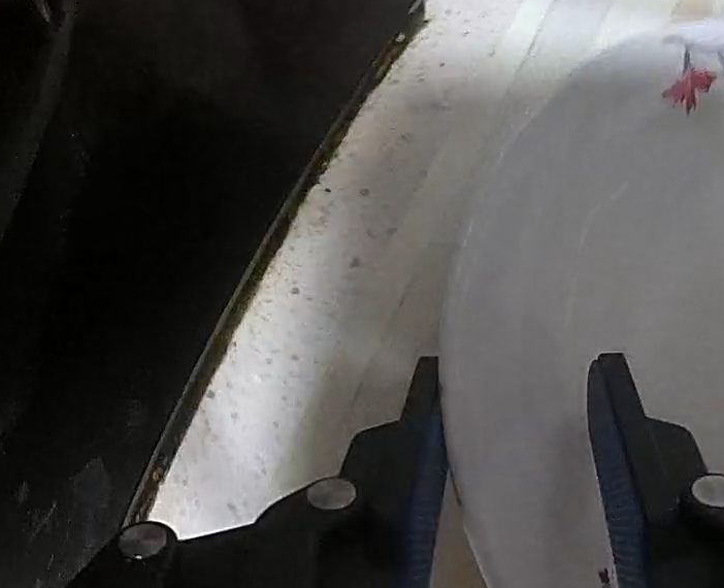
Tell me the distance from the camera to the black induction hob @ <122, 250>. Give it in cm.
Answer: 18.1
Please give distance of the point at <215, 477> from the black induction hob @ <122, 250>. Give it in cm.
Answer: 7.1
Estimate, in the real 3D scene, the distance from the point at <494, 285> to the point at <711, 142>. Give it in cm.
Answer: 8.4
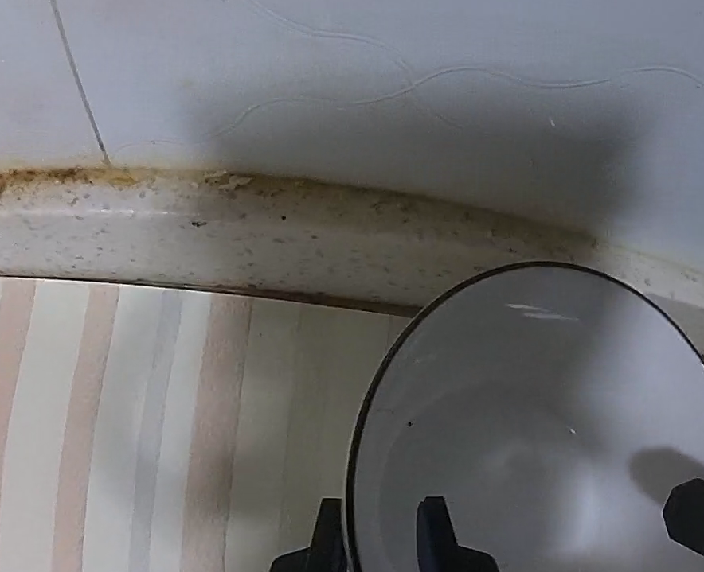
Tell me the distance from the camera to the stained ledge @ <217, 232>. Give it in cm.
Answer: 15.2
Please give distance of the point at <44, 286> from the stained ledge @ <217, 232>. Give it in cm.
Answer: 7.2
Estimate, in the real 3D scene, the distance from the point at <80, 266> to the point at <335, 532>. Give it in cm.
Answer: 13.3
